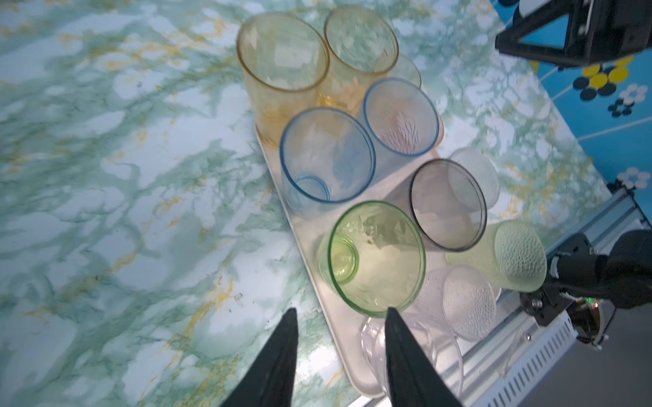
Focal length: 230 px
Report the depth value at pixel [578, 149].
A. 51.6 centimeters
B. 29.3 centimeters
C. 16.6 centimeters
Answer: A
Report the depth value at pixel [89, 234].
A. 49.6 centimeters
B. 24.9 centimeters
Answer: B
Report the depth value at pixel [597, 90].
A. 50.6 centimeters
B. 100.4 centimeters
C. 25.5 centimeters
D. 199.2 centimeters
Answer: A
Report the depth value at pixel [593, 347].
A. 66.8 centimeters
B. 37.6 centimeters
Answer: B
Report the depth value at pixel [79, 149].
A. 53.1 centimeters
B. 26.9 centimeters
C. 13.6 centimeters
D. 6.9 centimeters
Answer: B
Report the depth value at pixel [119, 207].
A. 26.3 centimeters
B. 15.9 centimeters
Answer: A
